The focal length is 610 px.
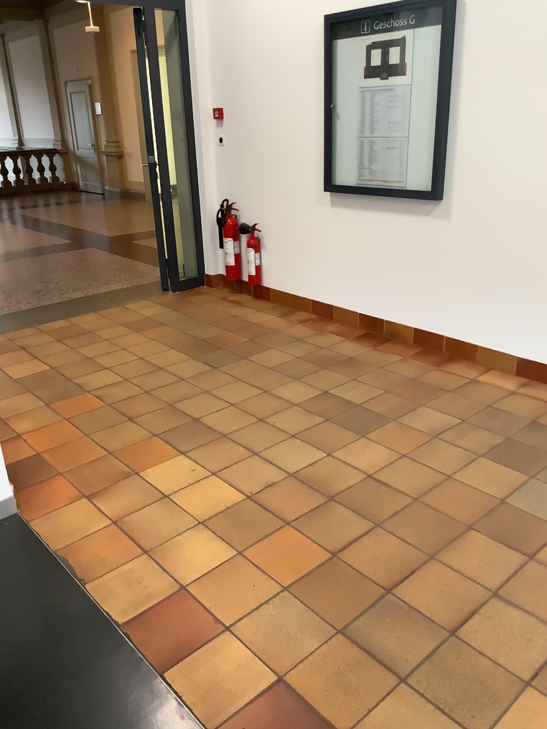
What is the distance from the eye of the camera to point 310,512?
2.47 metres

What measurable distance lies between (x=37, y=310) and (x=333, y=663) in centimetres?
404

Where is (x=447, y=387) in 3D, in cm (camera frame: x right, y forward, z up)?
(102, 355, -18)

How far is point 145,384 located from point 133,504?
1.22 m

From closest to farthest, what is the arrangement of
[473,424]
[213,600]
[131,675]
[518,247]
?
[131,675] < [213,600] < [473,424] < [518,247]

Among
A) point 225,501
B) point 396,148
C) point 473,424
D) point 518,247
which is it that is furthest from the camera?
point 396,148

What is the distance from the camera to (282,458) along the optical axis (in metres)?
2.85

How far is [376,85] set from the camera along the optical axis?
3.87m

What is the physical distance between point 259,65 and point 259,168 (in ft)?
2.47

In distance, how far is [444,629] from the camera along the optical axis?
1.89m

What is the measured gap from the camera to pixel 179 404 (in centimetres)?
340

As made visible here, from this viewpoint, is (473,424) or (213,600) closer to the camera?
(213,600)

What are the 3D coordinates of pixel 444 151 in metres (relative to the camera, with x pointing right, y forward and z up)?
(1.04, 3.65, 1.24)

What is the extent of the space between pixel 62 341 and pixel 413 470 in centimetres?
277

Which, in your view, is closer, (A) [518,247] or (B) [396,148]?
(A) [518,247]

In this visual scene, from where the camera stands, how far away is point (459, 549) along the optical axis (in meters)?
2.23

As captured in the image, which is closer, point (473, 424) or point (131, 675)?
point (131, 675)

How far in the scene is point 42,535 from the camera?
7.72ft

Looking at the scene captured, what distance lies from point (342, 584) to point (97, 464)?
1324mm

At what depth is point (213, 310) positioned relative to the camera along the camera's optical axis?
4969 millimetres

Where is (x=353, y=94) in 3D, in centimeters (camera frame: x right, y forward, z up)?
(54, 401, 174)

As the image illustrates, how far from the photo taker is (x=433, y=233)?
3.88 metres

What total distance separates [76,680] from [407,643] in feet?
3.22
